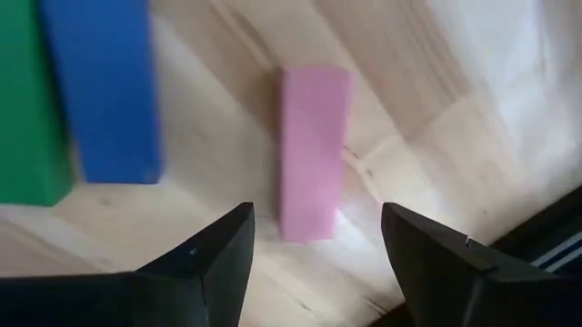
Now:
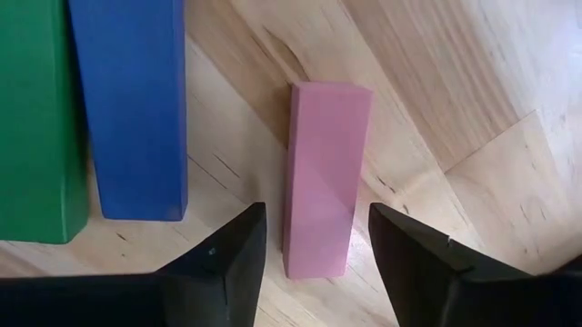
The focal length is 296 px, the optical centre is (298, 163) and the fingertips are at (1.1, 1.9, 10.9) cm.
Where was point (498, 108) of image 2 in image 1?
[453, 79]
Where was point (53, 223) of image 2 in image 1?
[38, 187]
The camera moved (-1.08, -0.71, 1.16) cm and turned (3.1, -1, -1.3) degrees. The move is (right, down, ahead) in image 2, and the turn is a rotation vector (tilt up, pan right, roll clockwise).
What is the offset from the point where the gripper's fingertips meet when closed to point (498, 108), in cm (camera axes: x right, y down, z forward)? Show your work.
Match in image 1: (453, 79)
Lens distortion: small
Corrected for the turn = (453, 79) rotated by (-3.1, 1, 1.3) degrees = (459, 99)
Disparity in x = 459 - 498 = -39 px
Pixels from centre = 459 - 298 = 161 px
Depth = (focal length * move right - pixels from centre * move ahead) / disparity = (296 * (-1.08) - 161 * 1.16) / (-39) = (-319.68 - 186.76) / (-39) = -506.44 / (-39) = 13.0 cm
Right of the camera = (x - centre x) * depth / focal length = (498 - 298) * 13.0 / 296 = 8.8 cm
Down from the camera = (y - centre y) * depth / focal length = (108 - 163) * 13.0 / 296 = -2.4 cm
Offset = (right, down, depth) - fingertips = (8.8, -2.4, 13.0) - (1.1, 1.9, 10.9) = (7.7, -4.3, 2.1) cm
Would closing now pinch that exact spot? no
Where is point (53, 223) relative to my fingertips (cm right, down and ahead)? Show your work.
Match in image 1: (38, 187)
Lens distortion: small
Corrected for the turn = (38, 187) rotated by (-3.1, 1, 1.3) degrees = (45, 197)
Disparity in y = 197 - 223 = -26 px
Pixels from centre = 197 - 163 = 34 px
Depth = (focal length * move down - pixels from centre * move ahead) / disparity = (296 * (-0.71) - 34 * 1.16) / (-26) = (-210.16 - 39.44) / (-26) = -249.6 / (-26) = 9.6 cm
Right of the camera = (x - centre x) * depth / focal length = (53 - 298) * 9.6 / 296 = -7.9 cm
Down from the camera = (y - centre y) * depth / focal length = (223 - 163) * 9.6 / 296 = 1.9 cm
Offset = (right, down, depth) - fingertips = (-7.9, 1.9, 9.6) - (1.1, 1.9, 10.9) = (-9.0, 0.0, -1.3) cm
Would closing now pinch that exact spot? no
